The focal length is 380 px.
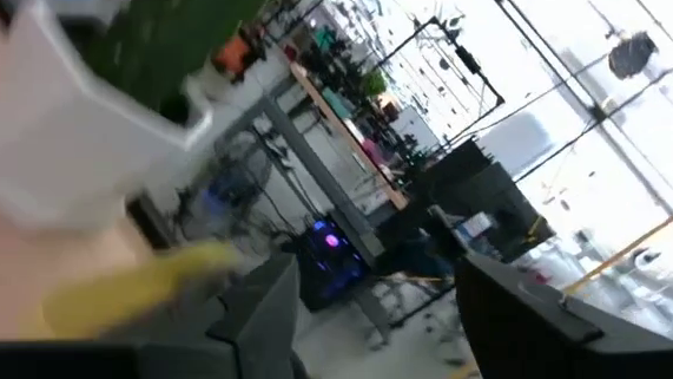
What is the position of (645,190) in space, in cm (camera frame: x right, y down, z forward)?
(230.6, 0.9, 278.6)

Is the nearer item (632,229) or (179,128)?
(179,128)

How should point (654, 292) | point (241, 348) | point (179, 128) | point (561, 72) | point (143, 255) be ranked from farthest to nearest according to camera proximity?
point (561, 72) > point (654, 292) > point (143, 255) > point (179, 128) > point (241, 348)

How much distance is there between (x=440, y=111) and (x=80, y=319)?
10.114 feet

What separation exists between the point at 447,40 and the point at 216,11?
10.382 ft

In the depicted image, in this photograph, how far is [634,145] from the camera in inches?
110.35

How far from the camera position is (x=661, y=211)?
275.5cm

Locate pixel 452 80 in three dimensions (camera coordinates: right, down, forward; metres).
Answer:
(0.931, -0.871, 3.070)

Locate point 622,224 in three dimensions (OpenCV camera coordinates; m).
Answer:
(2.158, 0.266, 2.809)

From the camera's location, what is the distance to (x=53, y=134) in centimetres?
26.1

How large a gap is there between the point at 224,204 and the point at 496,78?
92.40 inches

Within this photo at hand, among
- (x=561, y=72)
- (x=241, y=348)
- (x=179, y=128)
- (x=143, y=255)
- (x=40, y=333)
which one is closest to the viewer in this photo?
(x=241, y=348)

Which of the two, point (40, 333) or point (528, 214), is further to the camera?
point (528, 214)

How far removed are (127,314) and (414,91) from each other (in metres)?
3.07

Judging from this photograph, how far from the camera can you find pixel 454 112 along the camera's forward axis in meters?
3.07

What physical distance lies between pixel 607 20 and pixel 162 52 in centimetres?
356.4

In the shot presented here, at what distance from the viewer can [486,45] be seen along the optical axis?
10.055ft

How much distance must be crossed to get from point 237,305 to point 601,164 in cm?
346.2

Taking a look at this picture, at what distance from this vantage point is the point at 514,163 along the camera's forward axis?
2968mm

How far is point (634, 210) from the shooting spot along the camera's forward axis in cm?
279.7

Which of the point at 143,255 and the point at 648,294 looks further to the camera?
the point at 648,294

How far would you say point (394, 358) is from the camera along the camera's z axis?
2623 millimetres

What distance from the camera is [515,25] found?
3.00m
